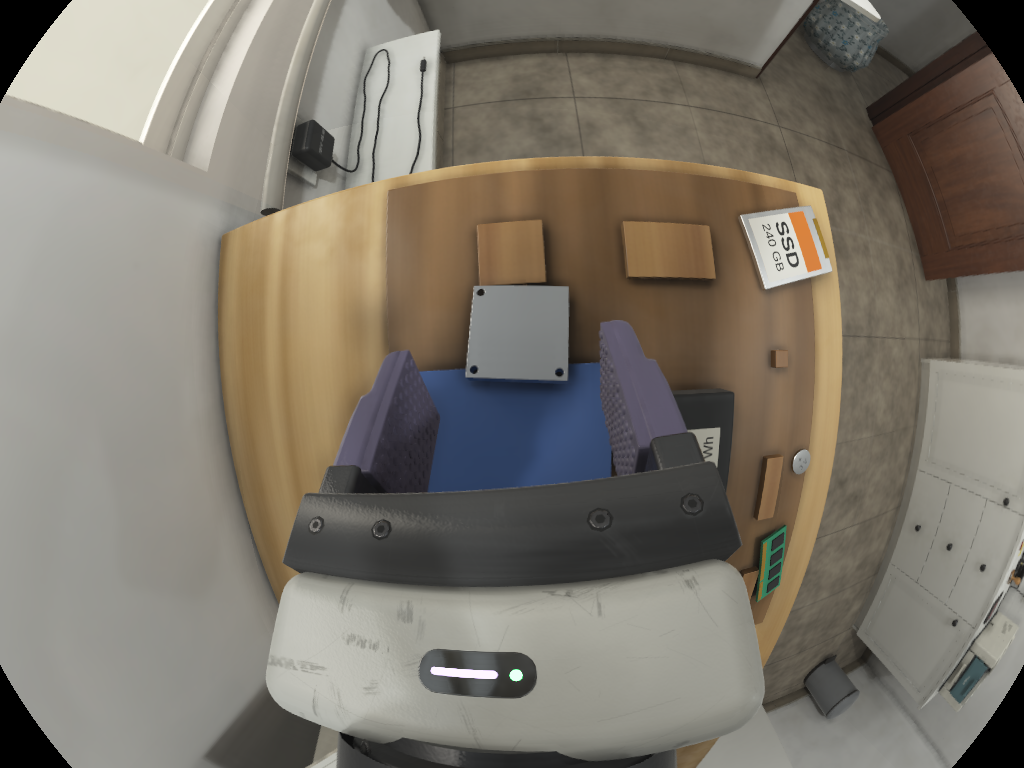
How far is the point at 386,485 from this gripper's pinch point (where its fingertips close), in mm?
61

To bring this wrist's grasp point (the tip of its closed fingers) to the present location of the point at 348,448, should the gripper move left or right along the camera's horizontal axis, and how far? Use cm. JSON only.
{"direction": "left", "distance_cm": 4.6}

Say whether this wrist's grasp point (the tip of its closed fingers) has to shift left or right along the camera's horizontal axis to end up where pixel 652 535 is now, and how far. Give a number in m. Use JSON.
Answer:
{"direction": "right", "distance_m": 0.025}

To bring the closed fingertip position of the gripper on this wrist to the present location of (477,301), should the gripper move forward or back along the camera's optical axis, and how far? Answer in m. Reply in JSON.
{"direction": "forward", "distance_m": 0.070}

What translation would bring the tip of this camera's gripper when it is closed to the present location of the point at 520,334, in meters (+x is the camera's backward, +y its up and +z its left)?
(-0.064, 0.024, -0.005)

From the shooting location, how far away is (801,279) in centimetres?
18.5

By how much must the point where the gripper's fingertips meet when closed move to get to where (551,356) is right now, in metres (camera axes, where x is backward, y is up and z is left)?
(-0.060, 0.012, -0.022)

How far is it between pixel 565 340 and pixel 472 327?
0.175ft

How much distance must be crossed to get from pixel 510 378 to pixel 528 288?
0.054 metres

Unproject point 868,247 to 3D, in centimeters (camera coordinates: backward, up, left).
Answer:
(-83.6, 56.5, -147.6)

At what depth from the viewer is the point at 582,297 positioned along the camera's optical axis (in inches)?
8.16

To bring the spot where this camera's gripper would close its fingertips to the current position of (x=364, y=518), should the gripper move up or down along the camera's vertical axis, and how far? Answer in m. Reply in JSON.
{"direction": "down", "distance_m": 0.032}

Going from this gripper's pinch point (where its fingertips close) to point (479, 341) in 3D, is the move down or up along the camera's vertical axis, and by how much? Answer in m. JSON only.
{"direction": "up", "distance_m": 0.021}

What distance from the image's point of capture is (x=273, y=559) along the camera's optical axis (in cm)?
26.6

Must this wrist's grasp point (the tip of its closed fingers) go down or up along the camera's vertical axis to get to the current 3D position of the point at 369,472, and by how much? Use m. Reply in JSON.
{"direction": "down", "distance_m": 0.027}

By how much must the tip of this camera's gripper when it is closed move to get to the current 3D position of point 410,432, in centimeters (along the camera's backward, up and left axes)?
(1.6, -2.0, 3.4)

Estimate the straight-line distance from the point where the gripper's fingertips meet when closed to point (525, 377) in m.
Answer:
0.059

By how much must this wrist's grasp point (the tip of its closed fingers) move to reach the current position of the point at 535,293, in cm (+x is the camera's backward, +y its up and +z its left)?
(-6.8, 4.9, -1.4)

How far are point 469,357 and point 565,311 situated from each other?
0.060 metres

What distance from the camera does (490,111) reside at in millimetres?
939
